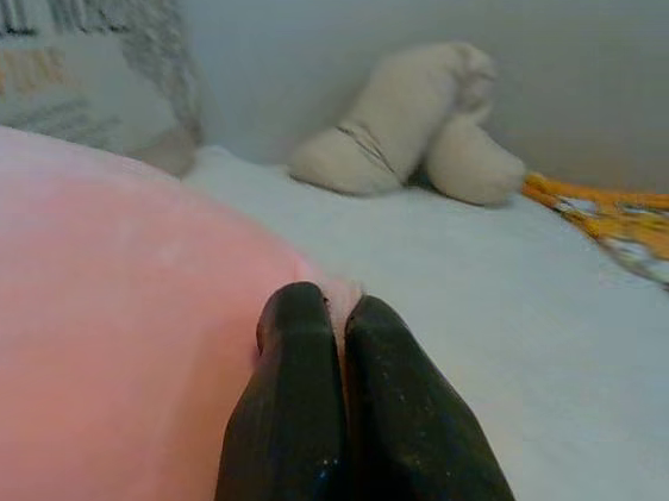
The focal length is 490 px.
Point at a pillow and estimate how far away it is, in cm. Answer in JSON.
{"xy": [88, 296], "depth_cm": 11.1}
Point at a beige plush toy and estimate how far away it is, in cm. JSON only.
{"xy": [425, 102], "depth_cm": 92.5}
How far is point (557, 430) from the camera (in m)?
0.415
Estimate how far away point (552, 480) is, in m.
0.364
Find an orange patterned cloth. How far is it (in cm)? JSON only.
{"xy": [631, 223], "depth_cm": 94.4}
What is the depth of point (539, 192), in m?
1.071
